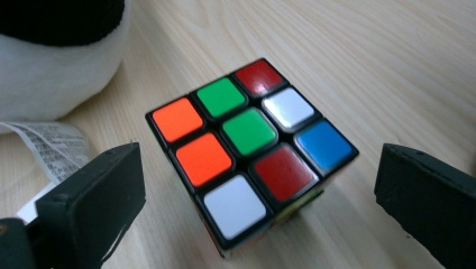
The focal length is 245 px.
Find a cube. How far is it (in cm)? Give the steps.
Location: (252, 152)
Edges: (185, 185), (319, 112)
Size in the image = sqrt((319 - 185)^2 + (185 - 112)^2) = 153 px
Actual size: about 6.0 cm
Depth = focal length * actual size / size in the image = 245 * 6.0 / 153 = 9.6 cm
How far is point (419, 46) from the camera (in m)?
0.197
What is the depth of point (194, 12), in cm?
21.5
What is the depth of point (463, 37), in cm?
20.4
